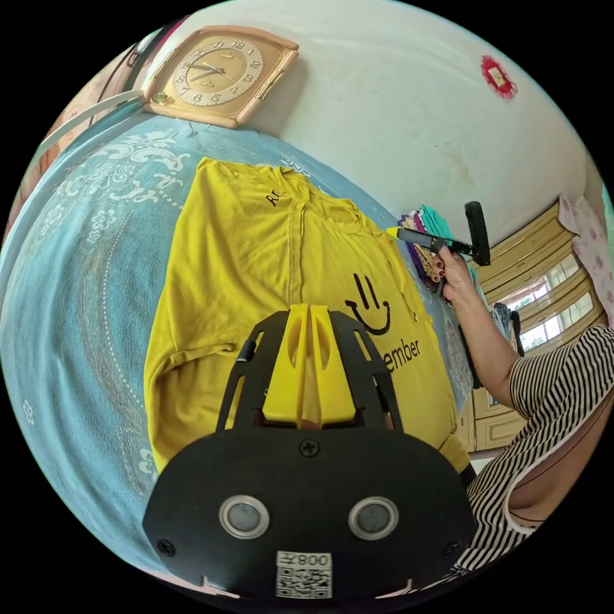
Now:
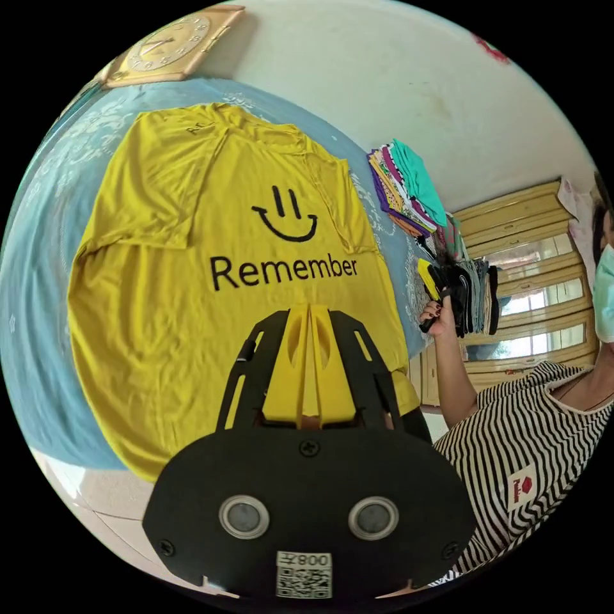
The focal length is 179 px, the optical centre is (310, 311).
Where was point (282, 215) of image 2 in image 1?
[367, 307]
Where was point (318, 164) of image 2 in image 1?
[377, 244]
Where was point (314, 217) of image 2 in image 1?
[386, 303]
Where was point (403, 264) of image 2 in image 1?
[442, 329]
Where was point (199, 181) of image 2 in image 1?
[298, 271]
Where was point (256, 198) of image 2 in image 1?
[346, 290]
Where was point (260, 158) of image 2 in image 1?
[336, 241]
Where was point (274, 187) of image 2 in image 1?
[355, 275]
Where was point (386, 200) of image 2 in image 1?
[423, 268]
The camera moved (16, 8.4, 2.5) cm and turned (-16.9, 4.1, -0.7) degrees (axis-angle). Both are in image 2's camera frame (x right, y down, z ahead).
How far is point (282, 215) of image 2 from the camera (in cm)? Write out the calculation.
In image 1: (367, 307)
Lens distortion: too large to triangulate
Depth by eye: about 34.9 cm
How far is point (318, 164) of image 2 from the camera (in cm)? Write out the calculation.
In image 1: (377, 244)
Lens distortion: too large to triangulate
Depth by eye: about 45.4 cm
